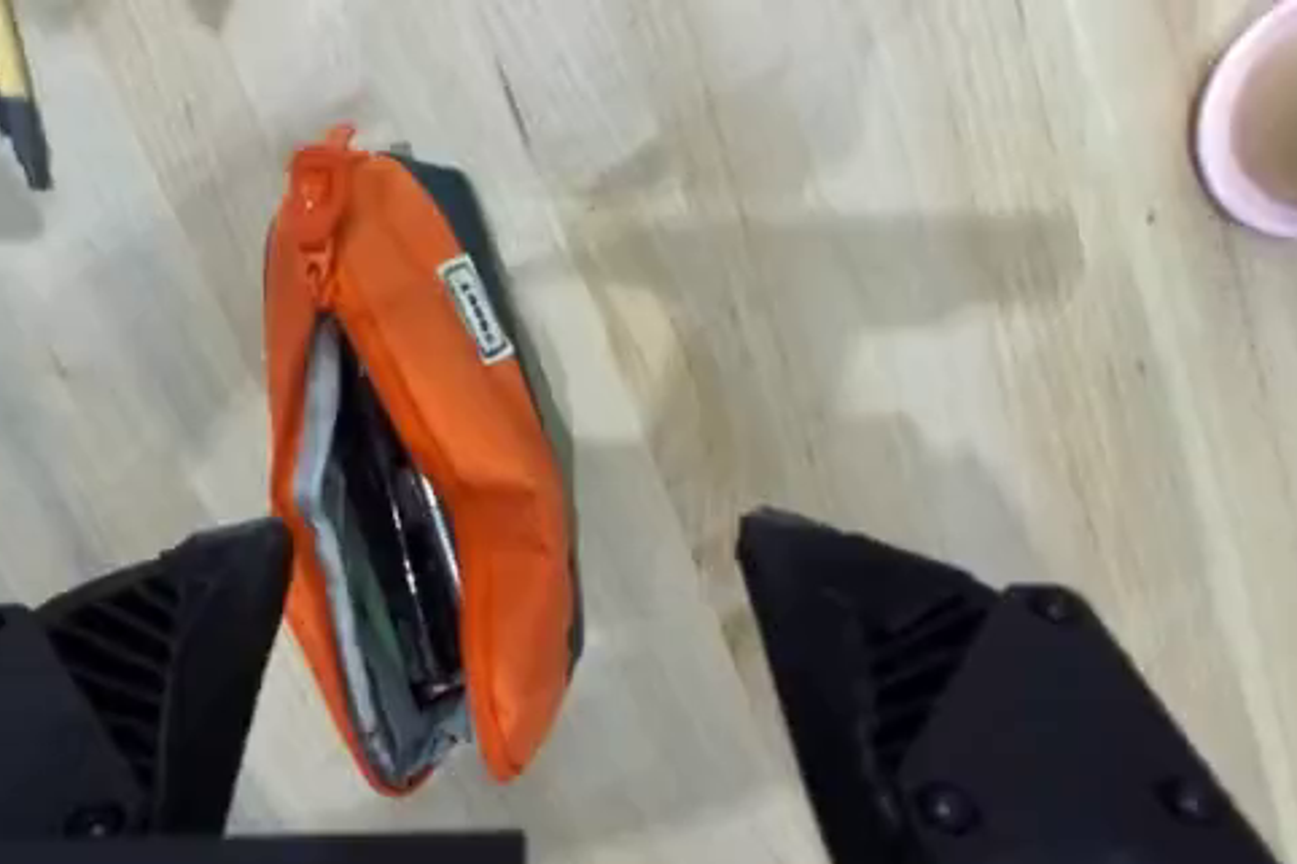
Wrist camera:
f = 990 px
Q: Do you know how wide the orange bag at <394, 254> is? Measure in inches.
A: Around 3.6 in across.
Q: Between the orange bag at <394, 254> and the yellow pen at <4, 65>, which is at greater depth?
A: The yellow pen is farther.
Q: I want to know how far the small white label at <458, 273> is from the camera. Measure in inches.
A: About 13.1 in.
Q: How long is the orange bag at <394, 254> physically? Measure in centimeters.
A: Roughly 22.3 cm at its longest.
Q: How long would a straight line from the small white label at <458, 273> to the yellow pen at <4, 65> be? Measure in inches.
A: Around 7.5 in, point to point.
